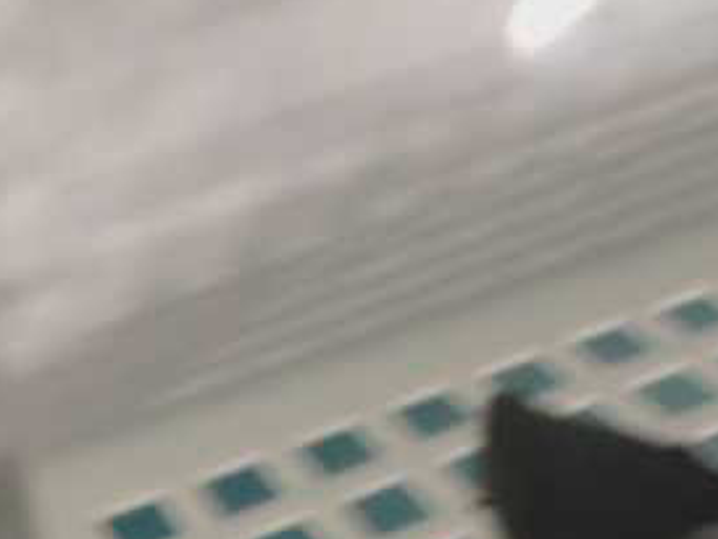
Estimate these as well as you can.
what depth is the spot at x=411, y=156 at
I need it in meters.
About 0.264 m.

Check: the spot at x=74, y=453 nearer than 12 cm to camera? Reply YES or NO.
NO

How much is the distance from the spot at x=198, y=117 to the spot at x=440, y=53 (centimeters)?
That's roughly 4.0 cm.

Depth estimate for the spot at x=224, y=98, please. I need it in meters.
Looks like 0.245 m.

